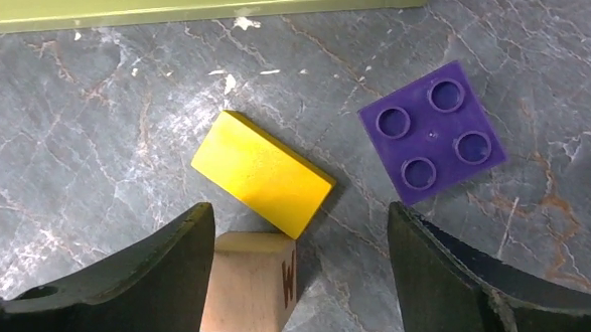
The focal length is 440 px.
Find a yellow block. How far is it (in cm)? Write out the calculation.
Position in the image: (273, 180)
Opposite edges: (207, 133), (315, 211)
Span in the image = √((315 − 207)² + (211 − 133)²) = 133 px
Physical span ≈ 5.0 cm
Depth = focal length × physical span / span in the image = 440 × 5.0 / 133 = 16.5 cm
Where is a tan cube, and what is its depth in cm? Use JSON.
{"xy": [252, 301], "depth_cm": 14.2}
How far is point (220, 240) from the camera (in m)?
0.163
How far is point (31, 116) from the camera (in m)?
0.193
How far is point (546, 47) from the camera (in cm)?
15.0
